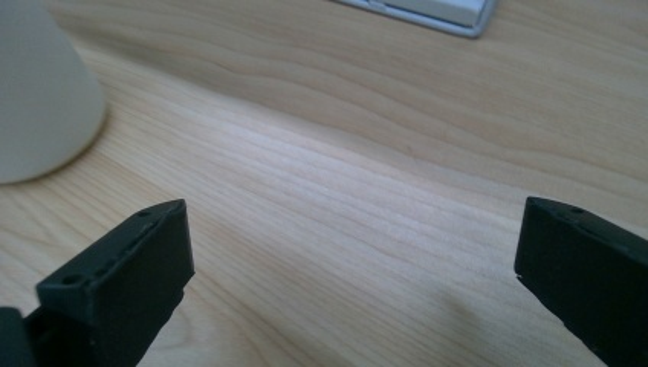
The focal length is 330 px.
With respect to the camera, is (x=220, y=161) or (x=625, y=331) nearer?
(x=625, y=331)

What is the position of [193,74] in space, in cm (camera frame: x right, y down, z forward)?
(-6.7, -5.6, 17.1)

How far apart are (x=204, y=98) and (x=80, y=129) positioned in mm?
53

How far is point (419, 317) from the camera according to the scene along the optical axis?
0.111 meters

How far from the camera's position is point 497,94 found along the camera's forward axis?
16.1cm

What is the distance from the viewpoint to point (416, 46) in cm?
17.8

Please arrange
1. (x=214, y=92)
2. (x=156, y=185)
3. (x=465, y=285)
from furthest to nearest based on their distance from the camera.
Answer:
(x=214, y=92) → (x=156, y=185) → (x=465, y=285)

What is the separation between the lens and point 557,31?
183 millimetres

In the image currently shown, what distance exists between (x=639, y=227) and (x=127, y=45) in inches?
9.93

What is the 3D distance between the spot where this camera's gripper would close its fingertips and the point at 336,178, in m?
0.028

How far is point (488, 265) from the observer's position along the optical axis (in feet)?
0.392

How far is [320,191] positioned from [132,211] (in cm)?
7.5

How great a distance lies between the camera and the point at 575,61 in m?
0.171

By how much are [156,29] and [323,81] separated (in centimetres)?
10.4

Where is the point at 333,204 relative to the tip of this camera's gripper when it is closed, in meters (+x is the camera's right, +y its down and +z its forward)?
(-0.005, 0.002, 0.020)

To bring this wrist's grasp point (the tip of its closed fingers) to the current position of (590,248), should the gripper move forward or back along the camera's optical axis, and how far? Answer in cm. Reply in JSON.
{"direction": "back", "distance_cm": 4.7}

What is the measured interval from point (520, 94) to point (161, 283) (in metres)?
0.171

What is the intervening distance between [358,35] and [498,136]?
9.2 centimetres

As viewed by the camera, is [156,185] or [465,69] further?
[465,69]

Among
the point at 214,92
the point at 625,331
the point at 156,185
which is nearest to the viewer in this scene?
the point at 625,331

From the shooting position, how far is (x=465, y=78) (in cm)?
16.6

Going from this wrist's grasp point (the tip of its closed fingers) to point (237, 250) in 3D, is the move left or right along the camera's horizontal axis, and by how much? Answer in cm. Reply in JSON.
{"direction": "left", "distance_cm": 4.1}

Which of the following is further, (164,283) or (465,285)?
(465,285)

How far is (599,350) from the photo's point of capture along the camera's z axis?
65 millimetres

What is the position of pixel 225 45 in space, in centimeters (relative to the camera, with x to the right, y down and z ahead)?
(-5.4, -7.6, 18.1)

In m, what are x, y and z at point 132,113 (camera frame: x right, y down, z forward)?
(-0.091, -0.033, 0.158)

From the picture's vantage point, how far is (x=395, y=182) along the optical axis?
0.450 ft
